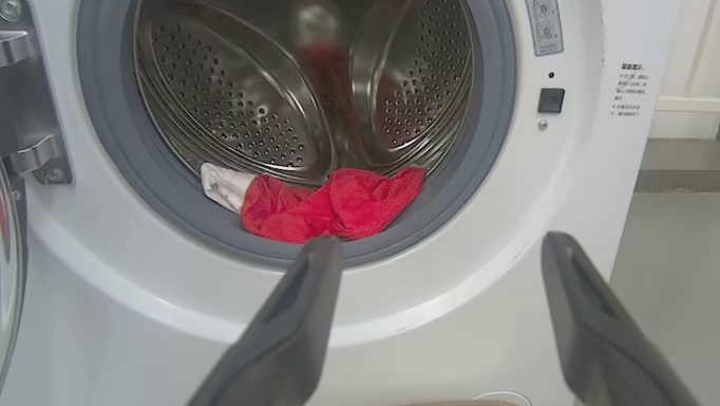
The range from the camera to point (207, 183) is 47 cm.
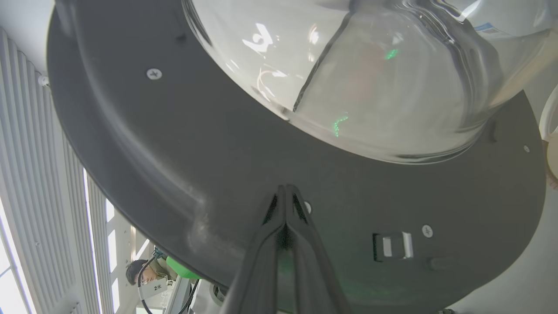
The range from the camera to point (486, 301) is 37 cm.
